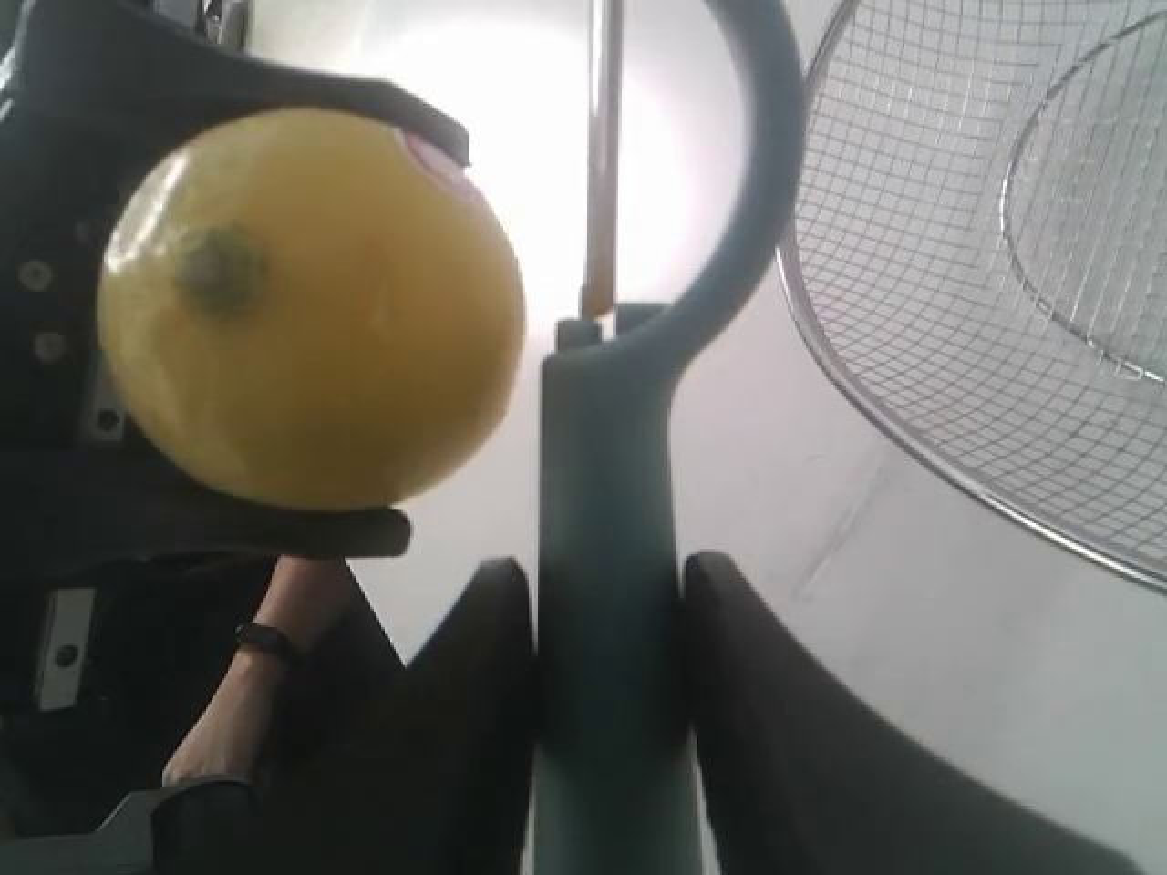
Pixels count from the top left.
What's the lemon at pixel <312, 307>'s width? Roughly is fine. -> About 53 mm
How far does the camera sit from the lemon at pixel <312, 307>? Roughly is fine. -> About 105 mm
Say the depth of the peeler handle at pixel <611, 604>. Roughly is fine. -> About 104 mm
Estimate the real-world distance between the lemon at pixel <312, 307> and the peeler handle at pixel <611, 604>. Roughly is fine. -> About 49 mm
